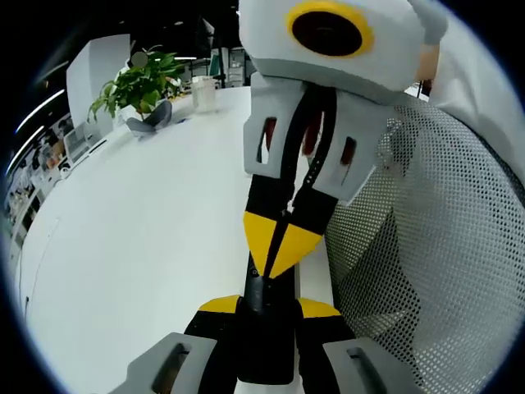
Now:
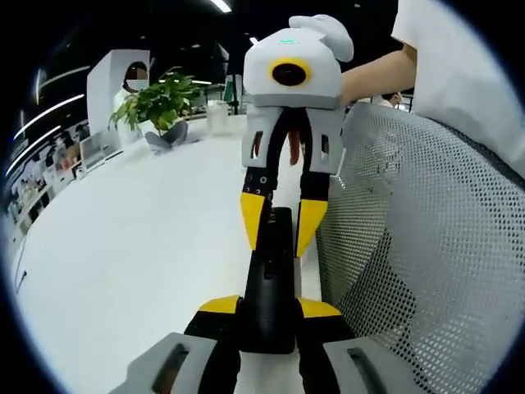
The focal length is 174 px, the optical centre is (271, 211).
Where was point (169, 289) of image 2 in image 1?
[172, 310]
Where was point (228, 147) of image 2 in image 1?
[216, 125]
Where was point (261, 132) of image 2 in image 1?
moved
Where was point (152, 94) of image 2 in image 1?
[132, 77]
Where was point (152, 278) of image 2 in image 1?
[152, 298]
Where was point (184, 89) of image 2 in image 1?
[167, 67]
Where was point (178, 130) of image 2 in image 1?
[162, 111]
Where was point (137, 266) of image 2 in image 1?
[133, 284]
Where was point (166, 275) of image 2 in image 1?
[165, 293]
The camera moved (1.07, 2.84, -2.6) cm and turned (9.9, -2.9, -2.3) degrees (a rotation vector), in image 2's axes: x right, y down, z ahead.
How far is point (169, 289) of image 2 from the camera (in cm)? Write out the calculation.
In image 1: (172, 310)
Lens distortion: too large to triangulate
Depth by eye ≈ 12.8 cm
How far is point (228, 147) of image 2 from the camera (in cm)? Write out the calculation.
In image 1: (216, 125)
Lens distortion: too large to triangulate
Depth by eye ≈ 47.0 cm
